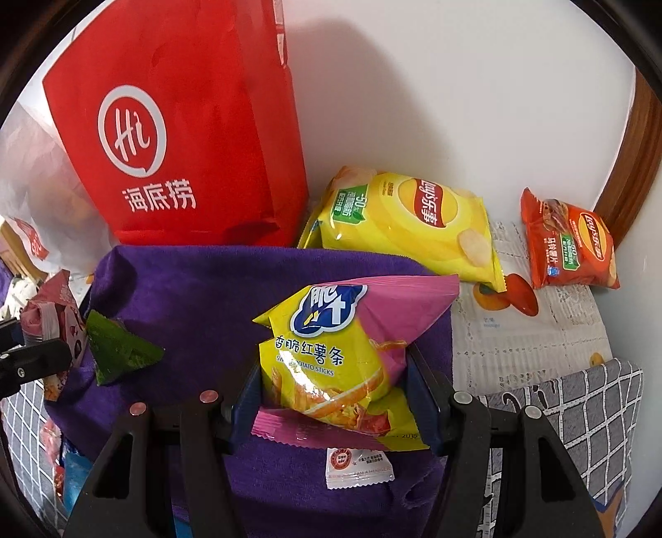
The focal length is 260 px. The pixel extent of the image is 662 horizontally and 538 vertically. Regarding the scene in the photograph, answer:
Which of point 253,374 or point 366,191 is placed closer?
point 253,374

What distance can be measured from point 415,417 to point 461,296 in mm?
154

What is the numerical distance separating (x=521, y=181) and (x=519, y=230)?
0.214 ft

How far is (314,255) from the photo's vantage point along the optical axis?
0.632 feet

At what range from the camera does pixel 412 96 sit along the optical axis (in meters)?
0.194

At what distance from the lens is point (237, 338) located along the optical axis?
182 millimetres

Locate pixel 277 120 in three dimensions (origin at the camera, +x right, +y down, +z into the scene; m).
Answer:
(-0.042, -0.116, 0.153)

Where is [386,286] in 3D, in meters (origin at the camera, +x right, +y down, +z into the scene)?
(0.019, 0.002, 0.094)

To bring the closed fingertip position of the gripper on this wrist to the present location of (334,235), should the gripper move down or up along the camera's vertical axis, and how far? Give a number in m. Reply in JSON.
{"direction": "up", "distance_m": 0.073}

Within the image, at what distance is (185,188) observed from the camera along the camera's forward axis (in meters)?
0.159

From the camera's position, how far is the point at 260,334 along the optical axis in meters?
0.184

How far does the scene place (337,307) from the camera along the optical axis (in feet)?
0.300

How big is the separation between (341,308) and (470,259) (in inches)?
6.15

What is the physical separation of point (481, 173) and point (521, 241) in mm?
97

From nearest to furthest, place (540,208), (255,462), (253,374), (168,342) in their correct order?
(253,374), (255,462), (168,342), (540,208)

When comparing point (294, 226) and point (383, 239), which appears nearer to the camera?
point (383, 239)

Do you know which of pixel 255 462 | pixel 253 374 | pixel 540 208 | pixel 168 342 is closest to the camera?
pixel 253 374

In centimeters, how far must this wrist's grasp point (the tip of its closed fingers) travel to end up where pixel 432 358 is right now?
5.9

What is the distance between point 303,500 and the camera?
0.366ft

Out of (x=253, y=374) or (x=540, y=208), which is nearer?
(x=253, y=374)

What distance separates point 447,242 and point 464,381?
11.2cm

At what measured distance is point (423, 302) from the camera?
0.307 ft

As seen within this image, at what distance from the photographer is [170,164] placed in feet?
0.468

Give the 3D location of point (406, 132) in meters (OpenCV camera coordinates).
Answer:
(0.074, -0.155, 0.226)

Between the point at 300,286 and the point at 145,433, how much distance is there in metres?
0.157

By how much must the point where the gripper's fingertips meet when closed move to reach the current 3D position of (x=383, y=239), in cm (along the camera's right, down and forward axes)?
(3.6, -7.0, 6.8)

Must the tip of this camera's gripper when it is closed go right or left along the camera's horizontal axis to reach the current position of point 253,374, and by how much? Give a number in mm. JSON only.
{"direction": "left", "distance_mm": 32}
